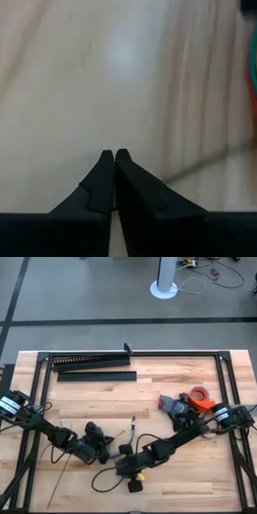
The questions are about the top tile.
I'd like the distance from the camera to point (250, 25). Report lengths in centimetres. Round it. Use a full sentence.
The distance between the lens and point (250, 25) is 13 cm.

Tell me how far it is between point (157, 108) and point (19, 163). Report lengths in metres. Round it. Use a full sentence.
From point (157, 108) to point (19, 163) it is 0.07 m.

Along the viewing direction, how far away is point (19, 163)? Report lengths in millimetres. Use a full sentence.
The distance from the camera to point (19, 163) is 100 mm.

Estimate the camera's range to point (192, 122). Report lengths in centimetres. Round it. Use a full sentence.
Point (192, 122) lies at roughly 11 cm from the camera.

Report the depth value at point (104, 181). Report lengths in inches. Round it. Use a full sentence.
Relative to the camera, point (104, 181) sits at a depth of 3 in.

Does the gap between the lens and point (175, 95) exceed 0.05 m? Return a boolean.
True

